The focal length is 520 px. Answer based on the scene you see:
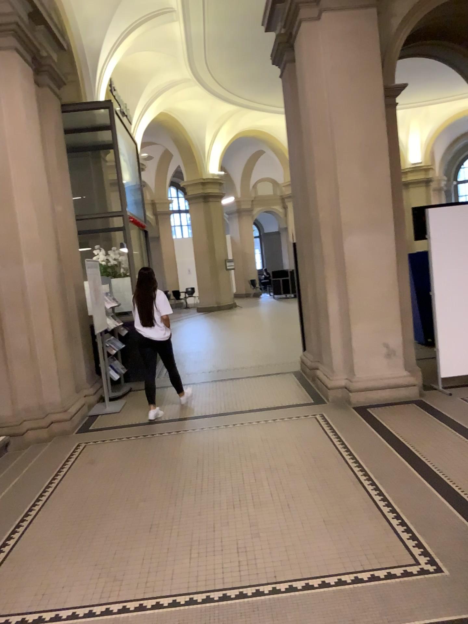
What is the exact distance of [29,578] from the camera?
9.20 ft

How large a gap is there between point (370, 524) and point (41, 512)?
86.7 inches

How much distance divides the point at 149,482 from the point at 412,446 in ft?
6.67

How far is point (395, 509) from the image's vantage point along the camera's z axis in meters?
3.11

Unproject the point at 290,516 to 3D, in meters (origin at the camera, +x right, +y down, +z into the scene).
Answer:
(0.33, 1.25, 3.16)

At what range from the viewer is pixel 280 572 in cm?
262

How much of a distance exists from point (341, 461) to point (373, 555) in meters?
1.26

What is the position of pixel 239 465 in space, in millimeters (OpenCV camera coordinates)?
(30, 1202, 4035)

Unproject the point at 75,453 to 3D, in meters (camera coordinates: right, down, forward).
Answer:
(-1.44, 1.29, 4.71)

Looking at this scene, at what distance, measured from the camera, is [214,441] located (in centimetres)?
462

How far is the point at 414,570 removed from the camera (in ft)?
8.25

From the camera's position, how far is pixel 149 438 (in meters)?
4.88

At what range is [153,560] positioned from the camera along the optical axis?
2.84 metres

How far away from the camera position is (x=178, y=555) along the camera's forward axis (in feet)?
9.41

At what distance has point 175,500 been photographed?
3562 millimetres
